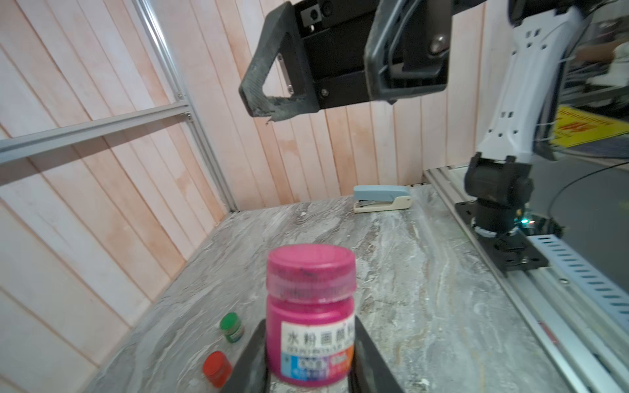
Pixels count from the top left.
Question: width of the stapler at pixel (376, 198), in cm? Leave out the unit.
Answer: 6.4

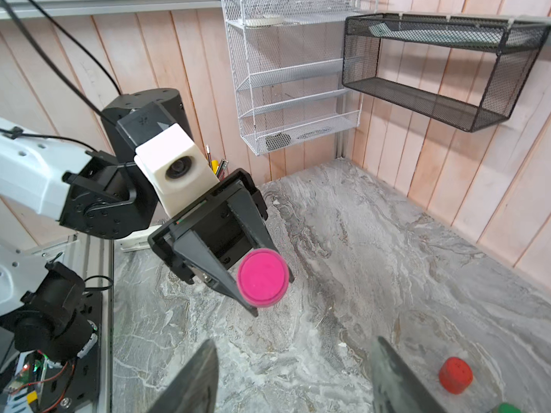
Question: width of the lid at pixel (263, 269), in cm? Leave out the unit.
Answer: 3.2

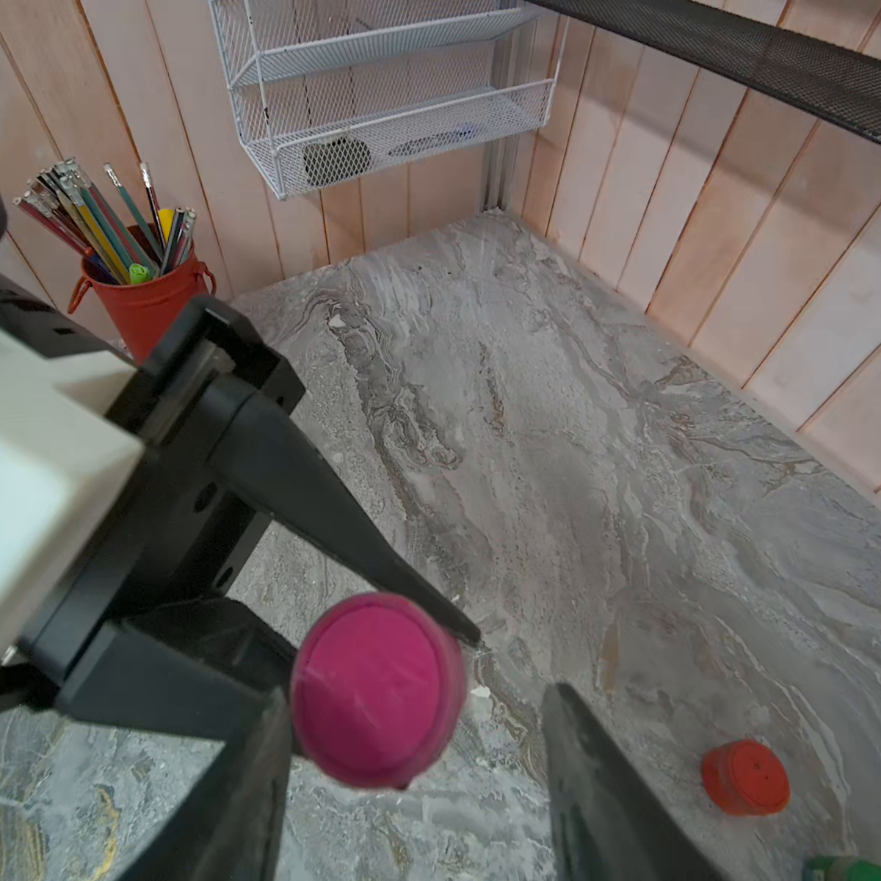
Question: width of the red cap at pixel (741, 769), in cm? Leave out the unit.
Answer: 4.4

